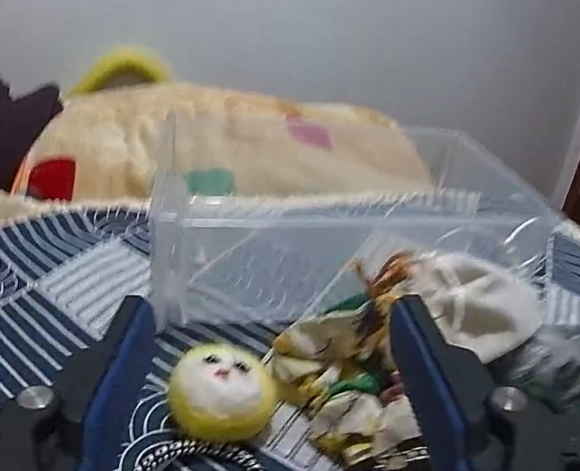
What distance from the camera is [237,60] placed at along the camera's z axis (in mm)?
1518

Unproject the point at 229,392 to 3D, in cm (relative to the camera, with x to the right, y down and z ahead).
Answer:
(-2.5, 6.6, 19.2)

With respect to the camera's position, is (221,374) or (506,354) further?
(506,354)

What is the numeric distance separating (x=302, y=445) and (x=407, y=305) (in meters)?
0.131

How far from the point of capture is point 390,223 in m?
0.247

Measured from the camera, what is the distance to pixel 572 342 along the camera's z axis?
21.2 cm

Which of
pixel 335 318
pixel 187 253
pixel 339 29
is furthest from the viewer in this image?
pixel 339 29

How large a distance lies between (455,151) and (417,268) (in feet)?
0.636

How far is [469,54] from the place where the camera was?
1.728 meters

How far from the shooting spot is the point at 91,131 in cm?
67.5

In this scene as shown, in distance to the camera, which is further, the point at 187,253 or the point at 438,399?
the point at 187,253

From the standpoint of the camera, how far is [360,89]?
169.0 cm

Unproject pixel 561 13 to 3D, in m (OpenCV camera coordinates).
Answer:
(1.257, -0.971, 1.738)

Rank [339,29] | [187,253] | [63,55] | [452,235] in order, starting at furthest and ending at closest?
[339,29]
[63,55]
[452,235]
[187,253]

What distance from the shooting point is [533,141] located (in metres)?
2.057

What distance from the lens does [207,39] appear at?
145.3 cm

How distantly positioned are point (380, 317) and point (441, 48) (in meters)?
1.750

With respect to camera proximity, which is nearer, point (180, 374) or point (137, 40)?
point (180, 374)

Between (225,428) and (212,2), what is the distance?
147.9 cm

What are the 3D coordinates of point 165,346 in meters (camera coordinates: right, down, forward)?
(-0.067, 0.062, 0.250)

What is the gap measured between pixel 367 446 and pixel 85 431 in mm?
150

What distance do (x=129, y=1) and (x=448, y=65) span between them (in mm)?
1224

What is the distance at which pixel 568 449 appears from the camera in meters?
0.068
